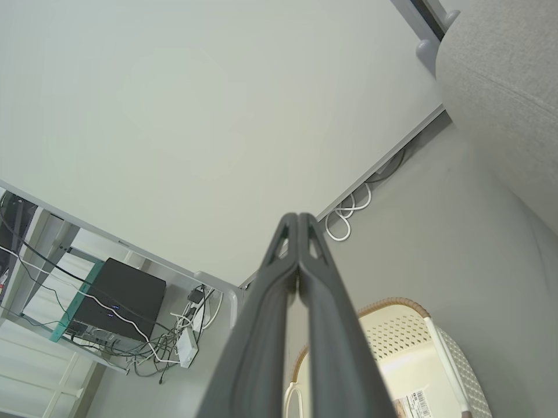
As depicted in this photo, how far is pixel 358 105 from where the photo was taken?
0.697 m

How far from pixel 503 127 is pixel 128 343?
7.036 ft

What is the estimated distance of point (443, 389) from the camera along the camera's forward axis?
440mm

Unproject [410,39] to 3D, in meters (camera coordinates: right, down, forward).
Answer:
(0.295, -0.384, 0.611)

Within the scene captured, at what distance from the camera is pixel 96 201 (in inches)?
33.27

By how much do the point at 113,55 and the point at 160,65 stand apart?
0.320ft

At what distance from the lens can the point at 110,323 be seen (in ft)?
5.757

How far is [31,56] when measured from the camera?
618 mm

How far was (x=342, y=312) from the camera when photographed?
0.063 meters

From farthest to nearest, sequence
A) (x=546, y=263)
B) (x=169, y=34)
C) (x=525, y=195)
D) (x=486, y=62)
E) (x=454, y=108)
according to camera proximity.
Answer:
1. (x=169, y=34)
2. (x=546, y=263)
3. (x=454, y=108)
4. (x=525, y=195)
5. (x=486, y=62)

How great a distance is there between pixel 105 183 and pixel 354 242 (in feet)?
2.361

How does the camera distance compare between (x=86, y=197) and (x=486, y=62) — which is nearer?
(x=486, y=62)

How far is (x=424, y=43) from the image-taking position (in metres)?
0.611

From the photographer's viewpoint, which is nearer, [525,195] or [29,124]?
[525,195]

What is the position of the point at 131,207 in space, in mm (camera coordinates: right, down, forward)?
(-432, -5, 860)

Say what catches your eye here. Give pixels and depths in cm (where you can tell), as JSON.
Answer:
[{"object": "white cable", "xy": [344, 219]}, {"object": "cream basket", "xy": [395, 342], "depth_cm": 50.3}, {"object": "grey seat", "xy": [557, 116], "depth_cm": 19.3}, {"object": "pale panel", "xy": [162, 116], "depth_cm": 70.3}, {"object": "grey floor", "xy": [395, 255], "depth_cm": 67.9}]

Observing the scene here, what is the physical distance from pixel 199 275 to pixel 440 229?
797mm

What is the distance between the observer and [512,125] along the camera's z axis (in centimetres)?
24.4
